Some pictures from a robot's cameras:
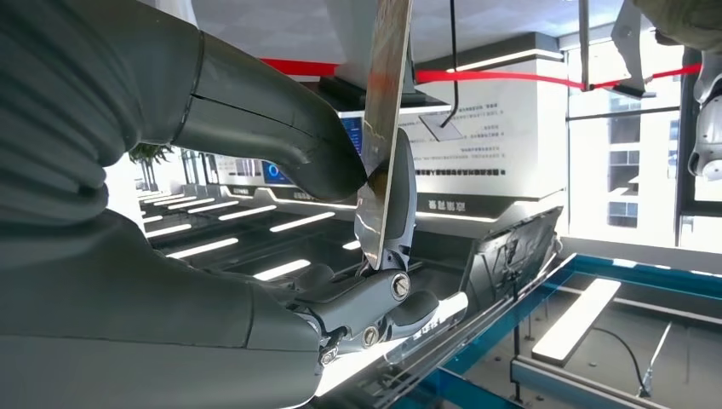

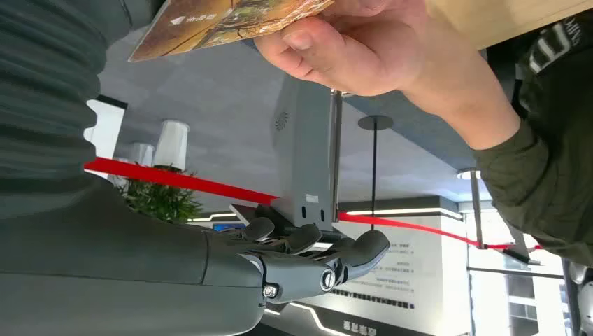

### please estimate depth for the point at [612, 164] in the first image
Approx. 5.19m.

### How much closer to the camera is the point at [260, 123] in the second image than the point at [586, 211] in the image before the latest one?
2.81m.

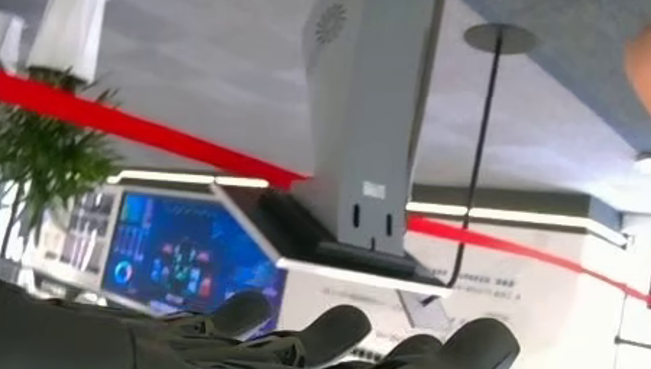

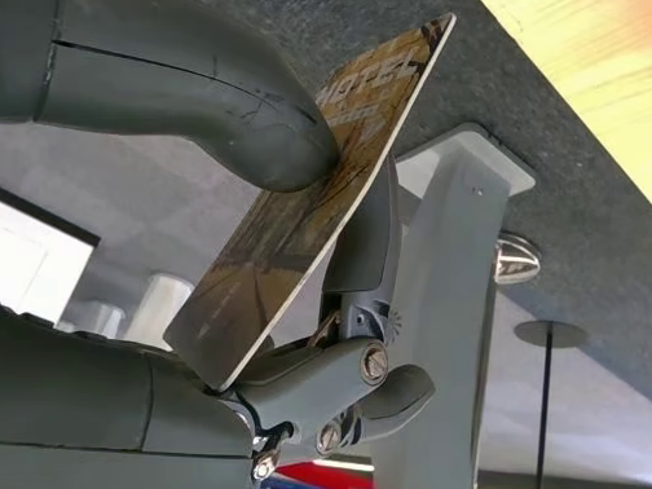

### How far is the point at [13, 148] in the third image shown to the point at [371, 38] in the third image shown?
Approx. 2.00m.

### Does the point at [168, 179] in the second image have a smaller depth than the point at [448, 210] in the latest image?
Yep.

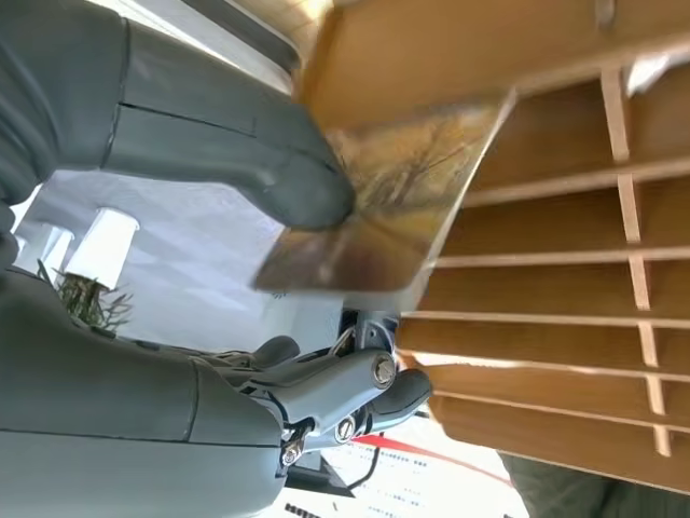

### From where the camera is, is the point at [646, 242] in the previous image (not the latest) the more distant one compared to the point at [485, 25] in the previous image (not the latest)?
Yep.

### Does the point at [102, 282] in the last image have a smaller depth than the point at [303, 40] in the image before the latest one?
Nope.

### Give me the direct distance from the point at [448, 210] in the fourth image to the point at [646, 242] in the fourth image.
Approx. 0.75m.

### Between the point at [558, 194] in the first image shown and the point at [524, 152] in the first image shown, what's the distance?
Approx. 0.98m.

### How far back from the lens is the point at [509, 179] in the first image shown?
Approx. 5.25m.

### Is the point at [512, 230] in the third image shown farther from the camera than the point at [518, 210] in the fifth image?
Yep.

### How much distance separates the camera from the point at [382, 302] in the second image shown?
Approx. 5.22m.

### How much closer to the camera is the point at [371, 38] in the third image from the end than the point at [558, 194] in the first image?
4.10m.

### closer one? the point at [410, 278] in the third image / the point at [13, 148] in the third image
The point at [410, 278] in the third image.

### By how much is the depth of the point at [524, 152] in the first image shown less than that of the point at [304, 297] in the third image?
1.87m.

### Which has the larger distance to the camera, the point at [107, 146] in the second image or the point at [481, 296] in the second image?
The point at [481, 296] in the second image.

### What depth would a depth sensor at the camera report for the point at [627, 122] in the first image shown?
Approx. 5.00m.

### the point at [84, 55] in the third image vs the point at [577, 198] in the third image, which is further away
The point at [577, 198] in the third image.

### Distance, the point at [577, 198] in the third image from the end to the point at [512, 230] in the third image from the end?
Approx. 0.64m.

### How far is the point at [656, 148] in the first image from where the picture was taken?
Approx. 4.81m.

